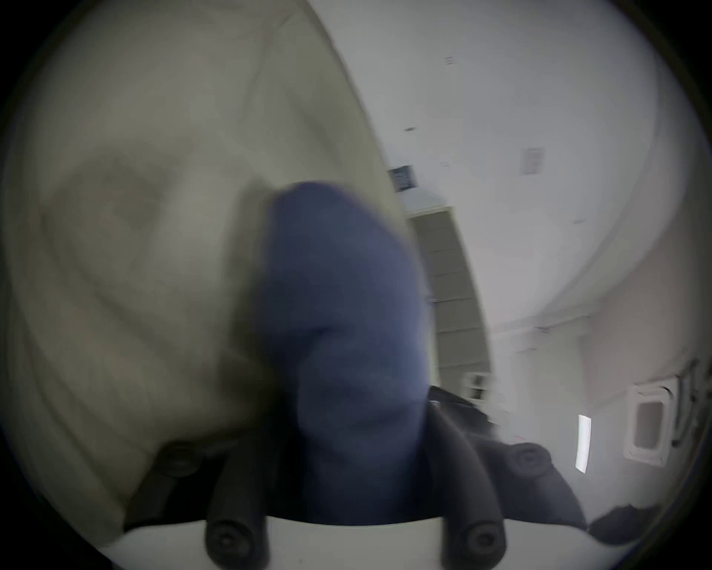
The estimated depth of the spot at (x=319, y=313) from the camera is 7.2 cm.
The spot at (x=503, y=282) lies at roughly 229.6 cm from the camera.
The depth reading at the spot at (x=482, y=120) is 74.5 cm.
